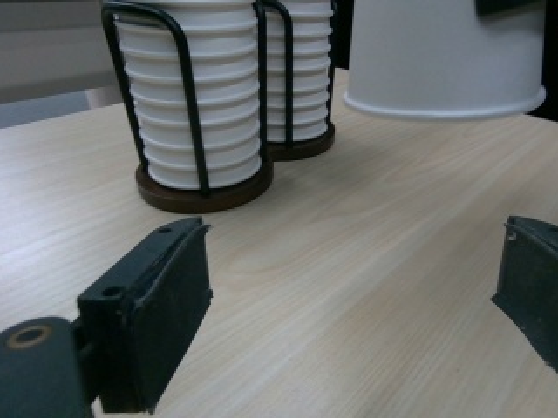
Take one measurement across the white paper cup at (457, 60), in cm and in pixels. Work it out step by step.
Real size ≈ 7.1 cm
Opposite edges: (351, 60), (541, 60)
Size in the image = 541 - 351 = 190 px
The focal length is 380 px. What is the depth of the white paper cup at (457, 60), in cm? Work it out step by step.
Depth = focal length × real size / size in the image = 380 × 7.1 / 190 = 14.2 cm
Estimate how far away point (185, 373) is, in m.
0.167
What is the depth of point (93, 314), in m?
0.063
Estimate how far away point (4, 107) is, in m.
1.433
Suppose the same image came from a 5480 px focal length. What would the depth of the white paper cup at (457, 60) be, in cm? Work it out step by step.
Depth = focal length × real size / size in the image = 5480 × 7.1 / 190 = 204.8 cm
